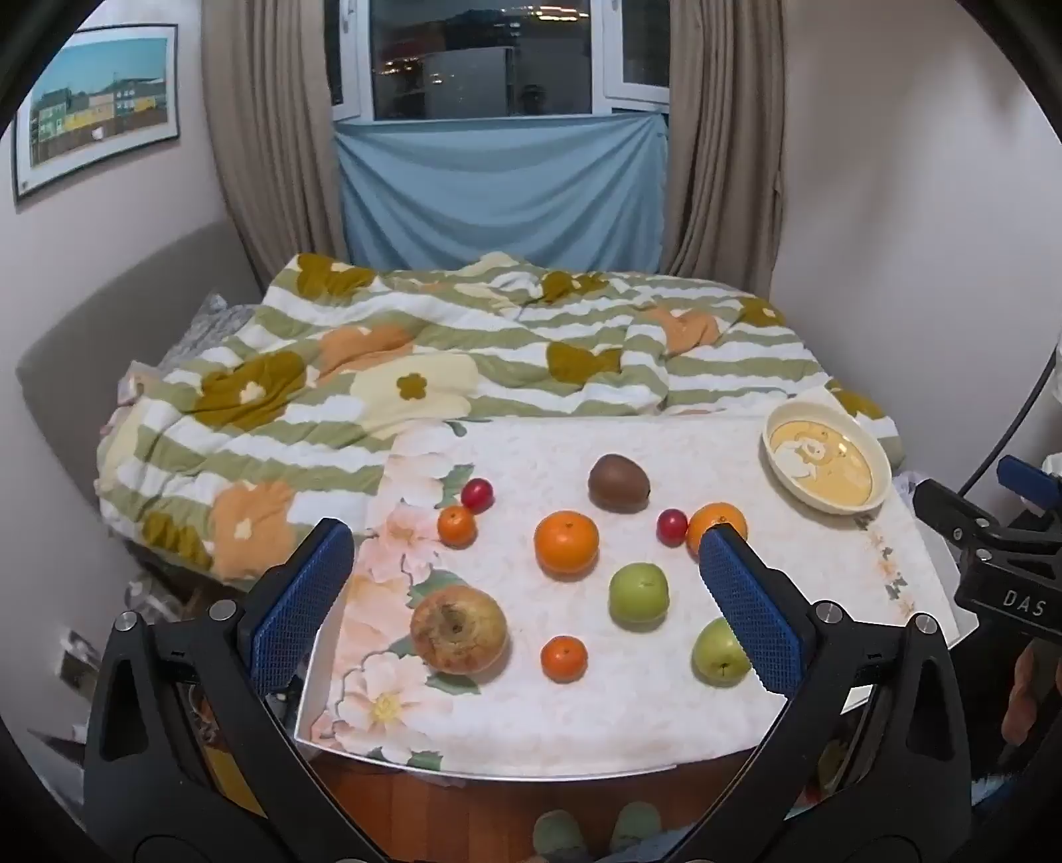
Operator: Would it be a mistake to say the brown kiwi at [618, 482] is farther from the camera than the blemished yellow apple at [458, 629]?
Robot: no
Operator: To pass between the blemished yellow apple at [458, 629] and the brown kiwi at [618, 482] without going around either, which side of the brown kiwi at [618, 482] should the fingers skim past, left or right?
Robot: left
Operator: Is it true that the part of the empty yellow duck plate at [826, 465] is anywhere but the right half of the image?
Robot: no
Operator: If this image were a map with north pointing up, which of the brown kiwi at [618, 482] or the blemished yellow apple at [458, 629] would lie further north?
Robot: the brown kiwi
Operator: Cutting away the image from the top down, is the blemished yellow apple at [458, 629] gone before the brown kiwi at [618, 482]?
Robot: no
